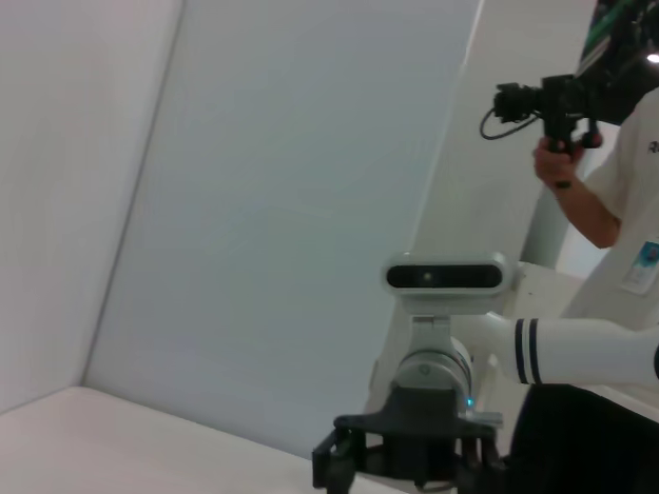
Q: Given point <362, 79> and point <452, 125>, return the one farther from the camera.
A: Point <452, 125>.
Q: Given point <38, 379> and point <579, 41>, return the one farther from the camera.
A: Point <579, 41>.
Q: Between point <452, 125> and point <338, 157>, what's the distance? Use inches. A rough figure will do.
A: 44 inches.
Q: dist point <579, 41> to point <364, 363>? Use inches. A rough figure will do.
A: 55 inches.
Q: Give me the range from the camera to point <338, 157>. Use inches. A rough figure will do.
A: 35 inches.
